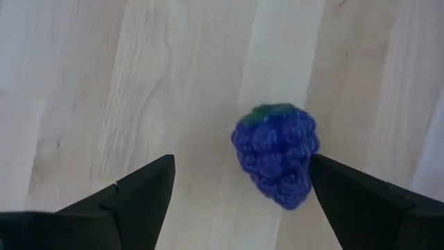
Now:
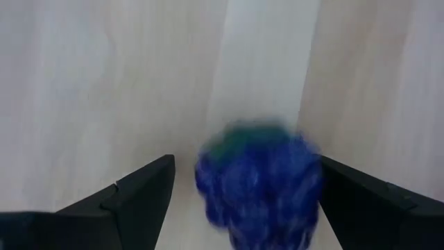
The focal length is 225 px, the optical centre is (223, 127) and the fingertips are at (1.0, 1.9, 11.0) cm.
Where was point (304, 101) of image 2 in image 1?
[309, 94]
